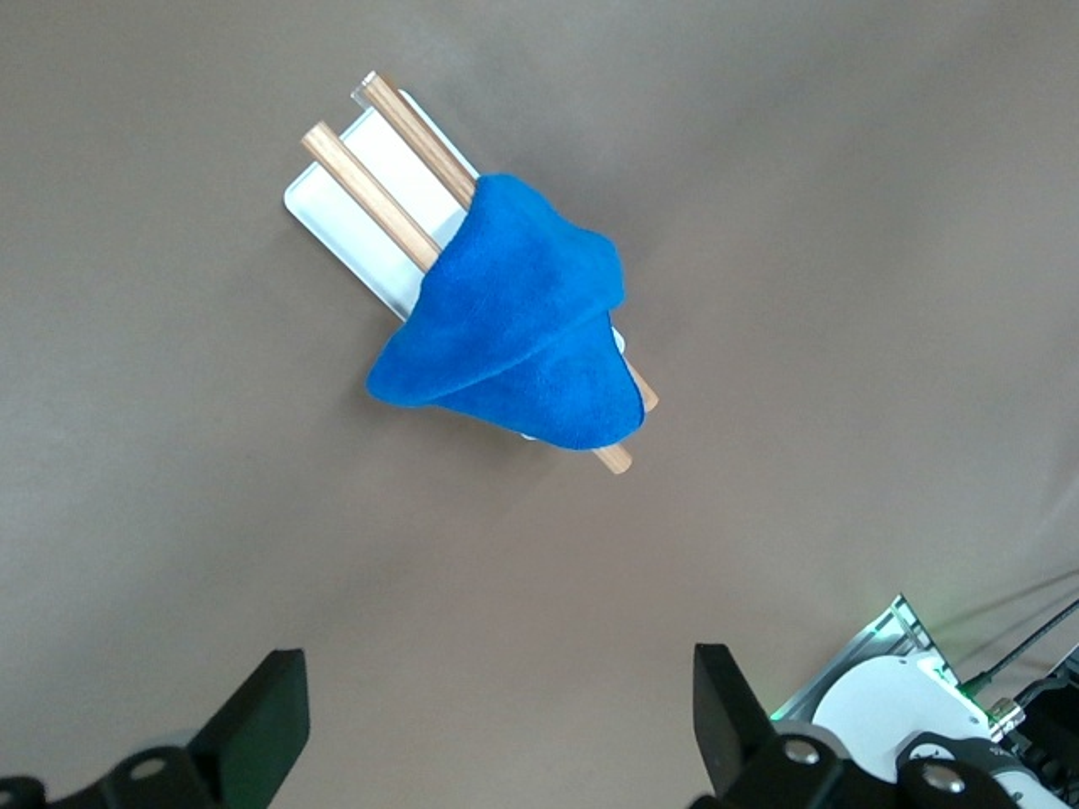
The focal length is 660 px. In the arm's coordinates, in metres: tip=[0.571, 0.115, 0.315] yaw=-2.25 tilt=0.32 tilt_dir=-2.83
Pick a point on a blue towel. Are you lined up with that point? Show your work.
Blue towel: pixel (503, 344)
Where the gripper would land: (409, 388)
Error right in the image: about 0.040 m
Error up in the image: about 0.051 m
Image right, in the arm's axes = (cos(yaw), sin(yaw)) = (cos(-2.25), sin(-2.25)) = (-0.628, -0.778)
Image up, in the arm's axes = (-sin(yaw), cos(yaw)) = (0.778, -0.628)
Move = error right * image right + error up * image up = 0.040 * (-0.628, -0.778) + 0.051 * (0.778, -0.628) = (0.015, -0.063) m
New position = tip + move = (0.571, 0.115) + (0.015, -0.063) = (0.586, 0.052) m
Distance to move = sqrt(0.015^2 + (-0.063)^2) = 0.065 m
Lined up (within 0.02 m)? 0.065 >= 0.02, so no
